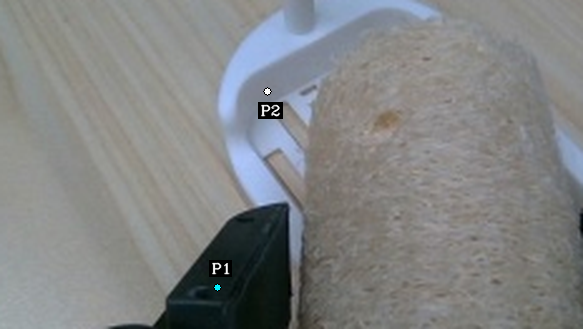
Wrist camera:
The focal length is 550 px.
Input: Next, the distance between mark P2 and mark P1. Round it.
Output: approximately 3 inches
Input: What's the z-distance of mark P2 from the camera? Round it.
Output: approximately 6 inches
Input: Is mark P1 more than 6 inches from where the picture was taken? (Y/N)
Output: N
